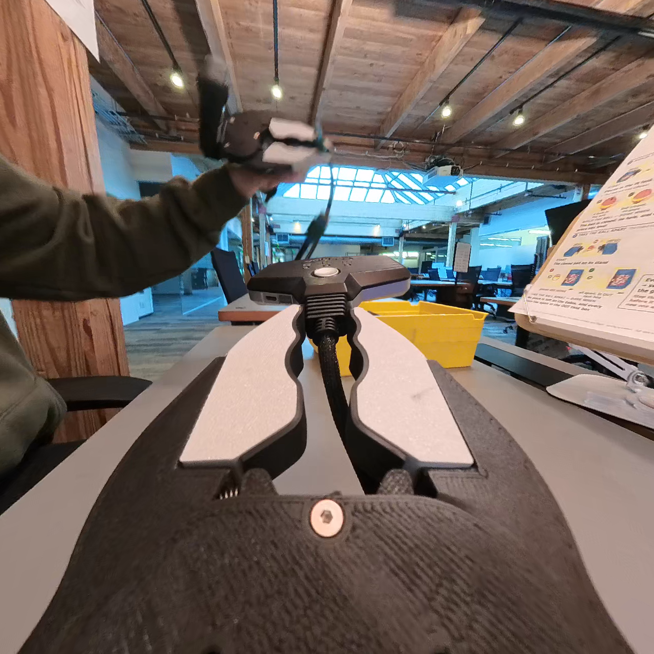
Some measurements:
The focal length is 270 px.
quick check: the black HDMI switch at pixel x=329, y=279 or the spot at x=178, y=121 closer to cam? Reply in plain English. Pretty sure it's the black HDMI switch at pixel x=329, y=279.
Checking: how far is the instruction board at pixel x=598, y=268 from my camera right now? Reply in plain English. Around 14.6 in.
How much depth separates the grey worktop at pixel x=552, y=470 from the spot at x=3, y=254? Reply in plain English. About 3.9 in.
